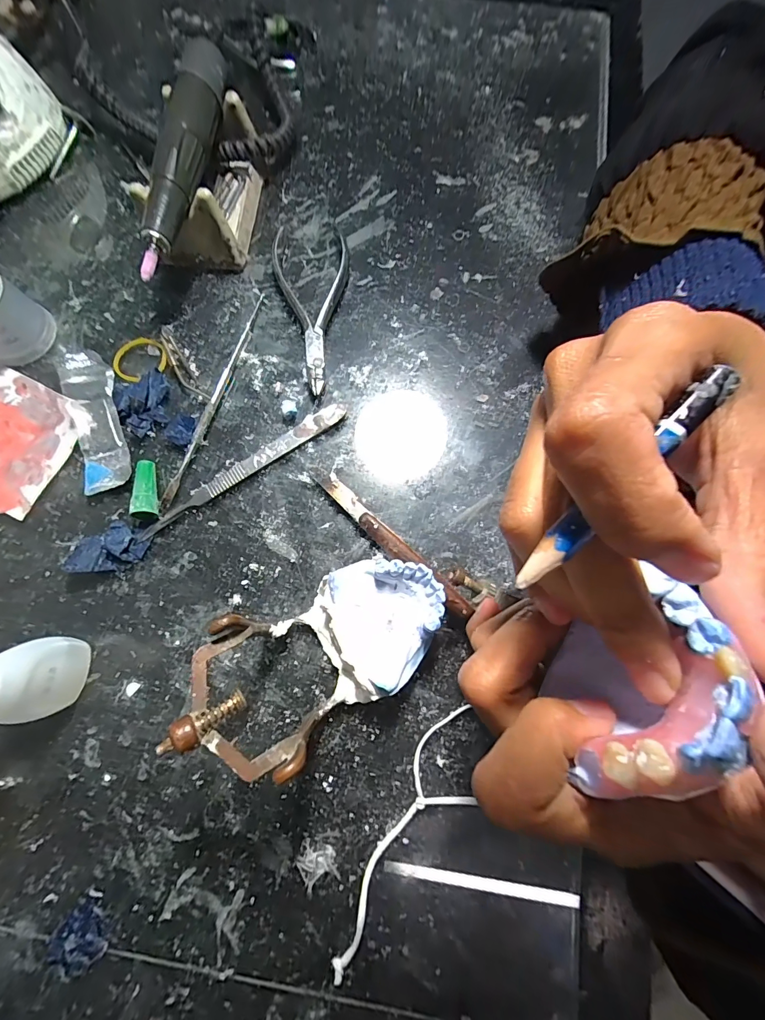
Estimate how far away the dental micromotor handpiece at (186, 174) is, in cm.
23.4
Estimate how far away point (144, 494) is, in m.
0.217
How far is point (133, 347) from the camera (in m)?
0.247
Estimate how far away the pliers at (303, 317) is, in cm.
25.6
